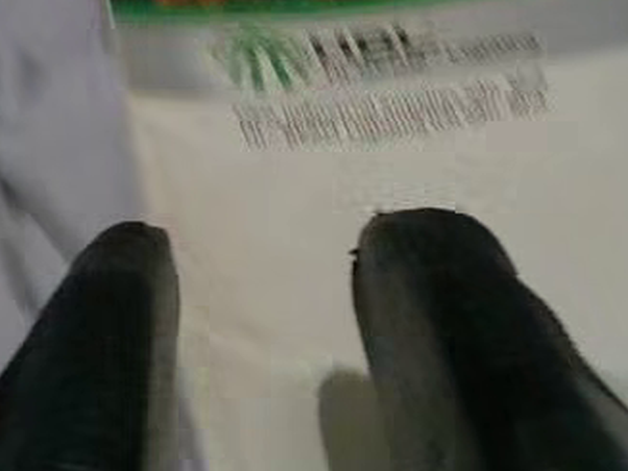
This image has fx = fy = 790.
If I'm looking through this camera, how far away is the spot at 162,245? 9.3 cm
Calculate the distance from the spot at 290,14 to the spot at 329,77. 3.2 cm
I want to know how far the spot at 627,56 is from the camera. 20.2 cm
